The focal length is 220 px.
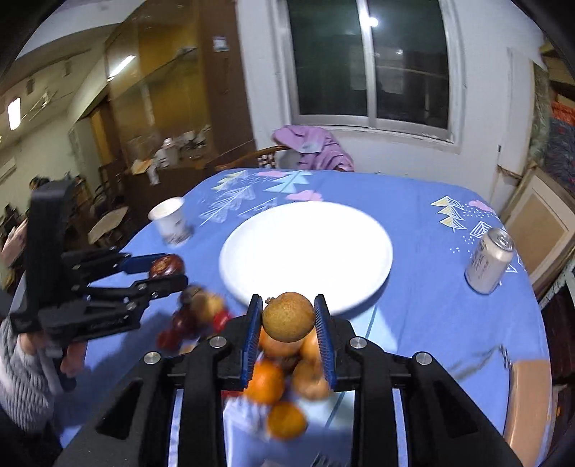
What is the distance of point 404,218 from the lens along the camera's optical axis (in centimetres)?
41.2

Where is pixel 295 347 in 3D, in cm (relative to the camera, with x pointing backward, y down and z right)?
(-20.1, 10.1, 0.6)

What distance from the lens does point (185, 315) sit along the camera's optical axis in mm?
251

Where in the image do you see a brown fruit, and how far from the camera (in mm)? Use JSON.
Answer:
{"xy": [288, 316], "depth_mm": 107}

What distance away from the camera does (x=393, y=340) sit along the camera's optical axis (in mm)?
229

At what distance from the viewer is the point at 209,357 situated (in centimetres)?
7.0

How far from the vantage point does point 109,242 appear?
1.37 metres

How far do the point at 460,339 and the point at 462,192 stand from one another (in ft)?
1.49

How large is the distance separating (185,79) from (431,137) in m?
1.56

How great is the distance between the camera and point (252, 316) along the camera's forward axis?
0.332 ft

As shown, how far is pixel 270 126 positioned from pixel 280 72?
40.8 centimetres

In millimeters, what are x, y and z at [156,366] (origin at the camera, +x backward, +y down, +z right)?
(-61, 45, -49)

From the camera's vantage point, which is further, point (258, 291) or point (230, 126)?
point (230, 126)

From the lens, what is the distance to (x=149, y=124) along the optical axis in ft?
4.21

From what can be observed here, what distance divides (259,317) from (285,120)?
1.53 metres

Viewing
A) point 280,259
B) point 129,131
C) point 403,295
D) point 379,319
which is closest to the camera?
point 379,319

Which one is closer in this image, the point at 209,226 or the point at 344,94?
the point at 209,226

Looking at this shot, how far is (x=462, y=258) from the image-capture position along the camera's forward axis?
1.011 ft
